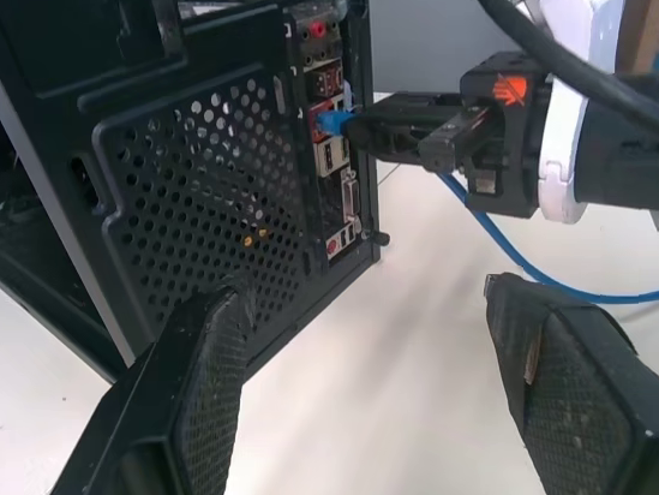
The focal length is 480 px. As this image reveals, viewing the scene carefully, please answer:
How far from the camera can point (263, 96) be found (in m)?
0.219

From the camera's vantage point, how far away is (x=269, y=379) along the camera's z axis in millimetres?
274

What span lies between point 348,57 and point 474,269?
16.8 centimetres

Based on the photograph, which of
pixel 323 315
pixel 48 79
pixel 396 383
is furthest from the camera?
pixel 323 315

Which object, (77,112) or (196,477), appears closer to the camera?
(196,477)

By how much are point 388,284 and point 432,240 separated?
6.0 cm

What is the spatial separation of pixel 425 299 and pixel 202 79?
19.8 centimetres

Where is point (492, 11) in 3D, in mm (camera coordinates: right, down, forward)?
(42, -61, 121)

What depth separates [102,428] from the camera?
6.1cm

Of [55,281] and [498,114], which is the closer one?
[498,114]

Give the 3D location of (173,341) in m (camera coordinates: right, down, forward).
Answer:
(-0.024, 0.014, 0.072)

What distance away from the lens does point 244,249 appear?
242 mm

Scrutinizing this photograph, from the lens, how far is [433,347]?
0.281 m

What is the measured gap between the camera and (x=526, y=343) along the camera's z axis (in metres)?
0.082

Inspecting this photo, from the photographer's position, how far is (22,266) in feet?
1.240

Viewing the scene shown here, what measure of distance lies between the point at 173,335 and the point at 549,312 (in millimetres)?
59

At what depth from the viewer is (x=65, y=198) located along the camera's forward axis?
0.164 metres

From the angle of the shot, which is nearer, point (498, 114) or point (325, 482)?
point (498, 114)

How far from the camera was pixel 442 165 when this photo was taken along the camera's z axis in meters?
0.158

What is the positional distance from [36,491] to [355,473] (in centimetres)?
15.7

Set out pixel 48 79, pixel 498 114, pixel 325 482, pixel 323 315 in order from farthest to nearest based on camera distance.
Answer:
pixel 323 315
pixel 325 482
pixel 498 114
pixel 48 79

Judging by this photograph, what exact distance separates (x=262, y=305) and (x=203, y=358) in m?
0.201

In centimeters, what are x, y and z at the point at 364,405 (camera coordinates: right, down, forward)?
(1.9, 8.5, 25.3)
